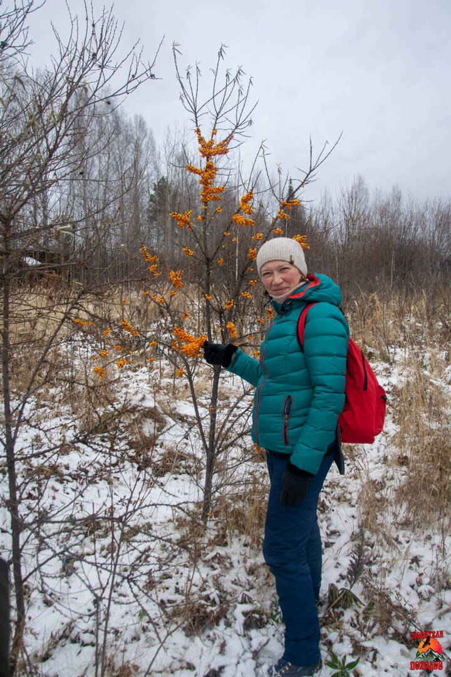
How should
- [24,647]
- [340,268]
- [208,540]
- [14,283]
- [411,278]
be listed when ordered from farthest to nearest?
[411,278] → [340,268] → [208,540] → [14,283] → [24,647]

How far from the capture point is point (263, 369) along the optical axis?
2.01 metres

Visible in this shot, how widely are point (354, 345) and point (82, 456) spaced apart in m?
3.33

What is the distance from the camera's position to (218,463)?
3.14 meters

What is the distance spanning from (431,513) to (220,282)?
2.65 m

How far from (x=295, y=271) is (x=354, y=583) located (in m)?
2.01

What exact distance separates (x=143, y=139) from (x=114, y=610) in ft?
75.5

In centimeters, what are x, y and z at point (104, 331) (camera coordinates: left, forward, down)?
(88, 274, -5)

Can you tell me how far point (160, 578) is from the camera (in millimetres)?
2375

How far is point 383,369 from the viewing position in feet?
19.1

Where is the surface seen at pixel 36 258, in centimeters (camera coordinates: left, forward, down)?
(111, 219, -47)

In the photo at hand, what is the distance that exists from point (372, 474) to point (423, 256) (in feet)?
38.2

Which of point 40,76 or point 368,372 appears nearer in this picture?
point 368,372

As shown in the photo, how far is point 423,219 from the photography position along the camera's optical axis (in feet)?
48.8

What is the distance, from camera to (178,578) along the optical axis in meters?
2.53

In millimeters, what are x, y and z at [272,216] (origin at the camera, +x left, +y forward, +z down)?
(-437, 3453, -1126)

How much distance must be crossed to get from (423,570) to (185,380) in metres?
4.12

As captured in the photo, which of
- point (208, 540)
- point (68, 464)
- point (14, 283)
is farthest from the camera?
point (68, 464)

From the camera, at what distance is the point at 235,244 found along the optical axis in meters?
4.13

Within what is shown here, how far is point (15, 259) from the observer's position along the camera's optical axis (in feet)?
5.79

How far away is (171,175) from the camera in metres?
14.9

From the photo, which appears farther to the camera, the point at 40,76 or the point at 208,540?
the point at 208,540

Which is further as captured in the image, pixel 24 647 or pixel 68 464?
pixel 68 464
